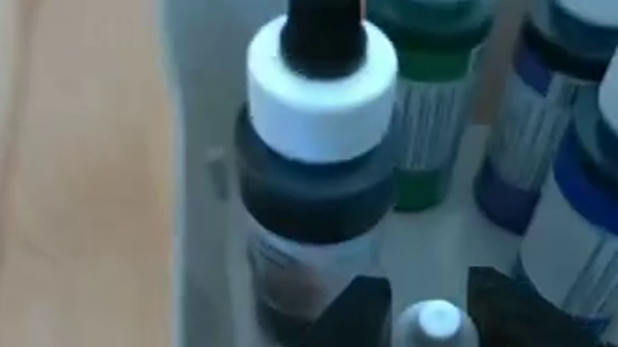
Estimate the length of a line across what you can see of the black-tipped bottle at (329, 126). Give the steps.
Physical span ≈ 3.1 cm
Edge pixels: (235, 125), (387, 128)
Apparent span = sqrt((387 - 235)^2 + (128 - 125)^2) = 152 px
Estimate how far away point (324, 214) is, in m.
0.12
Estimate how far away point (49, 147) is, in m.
0.22
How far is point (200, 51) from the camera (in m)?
0.16
